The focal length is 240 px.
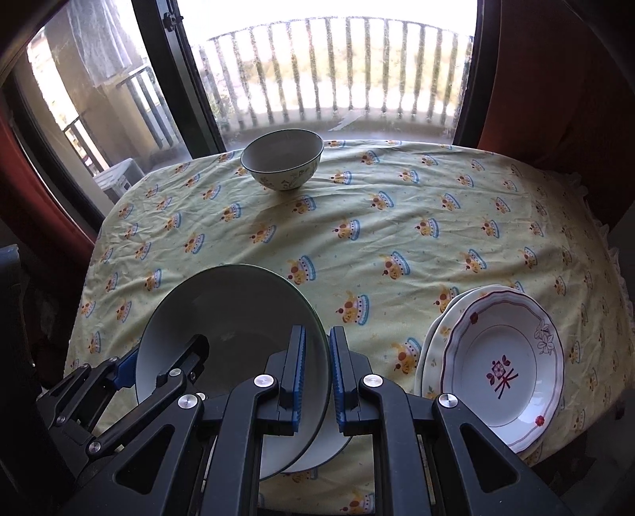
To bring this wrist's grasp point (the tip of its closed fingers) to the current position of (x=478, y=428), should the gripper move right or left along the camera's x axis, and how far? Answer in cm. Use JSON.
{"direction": "right", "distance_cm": 4.8}

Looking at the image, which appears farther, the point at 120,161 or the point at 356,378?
the point at 120,161

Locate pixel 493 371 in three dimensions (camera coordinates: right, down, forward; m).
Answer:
(0.186, 0.104, 0.190)

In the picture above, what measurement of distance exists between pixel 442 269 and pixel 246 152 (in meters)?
0.333

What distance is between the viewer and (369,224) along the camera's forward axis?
1.068ft

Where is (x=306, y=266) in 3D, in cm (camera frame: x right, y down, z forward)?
(-1.1, -0.8, 30.3)

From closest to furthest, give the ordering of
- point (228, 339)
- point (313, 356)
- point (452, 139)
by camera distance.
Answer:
point (313, 356) < point (228, 339) < point (452, 139)

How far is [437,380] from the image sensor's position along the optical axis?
7.20 inches

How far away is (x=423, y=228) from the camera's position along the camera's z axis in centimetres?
31.7

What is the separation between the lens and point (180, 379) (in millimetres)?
97

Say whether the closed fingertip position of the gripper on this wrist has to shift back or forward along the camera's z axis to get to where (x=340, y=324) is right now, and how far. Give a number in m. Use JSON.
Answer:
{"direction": "forward", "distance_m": 0.134}

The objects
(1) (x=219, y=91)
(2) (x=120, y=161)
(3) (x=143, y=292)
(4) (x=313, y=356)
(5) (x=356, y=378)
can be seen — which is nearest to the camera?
(5) (x=356, y=378)

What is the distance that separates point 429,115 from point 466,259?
1.684ft

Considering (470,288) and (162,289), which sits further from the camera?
(162,289)

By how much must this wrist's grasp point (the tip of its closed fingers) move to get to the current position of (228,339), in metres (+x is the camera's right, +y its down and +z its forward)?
(-0.057, 0.006, 0.016)

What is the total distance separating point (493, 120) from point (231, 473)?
67.0 cm

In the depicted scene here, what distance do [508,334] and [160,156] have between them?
9.156 feet

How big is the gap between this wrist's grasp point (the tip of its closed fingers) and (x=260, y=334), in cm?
3.7

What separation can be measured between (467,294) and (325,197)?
24.2 centimetres

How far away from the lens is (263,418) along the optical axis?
65mm

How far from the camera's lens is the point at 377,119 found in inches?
22.72

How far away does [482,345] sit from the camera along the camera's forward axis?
204 millimetres

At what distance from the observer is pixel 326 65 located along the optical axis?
0.453m

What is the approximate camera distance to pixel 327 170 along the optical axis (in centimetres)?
39.3

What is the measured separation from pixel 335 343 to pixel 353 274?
0.194 meters

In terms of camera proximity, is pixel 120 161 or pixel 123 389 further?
pixel 120 161

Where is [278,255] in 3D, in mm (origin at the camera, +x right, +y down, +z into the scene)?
(-48, -21, 314)
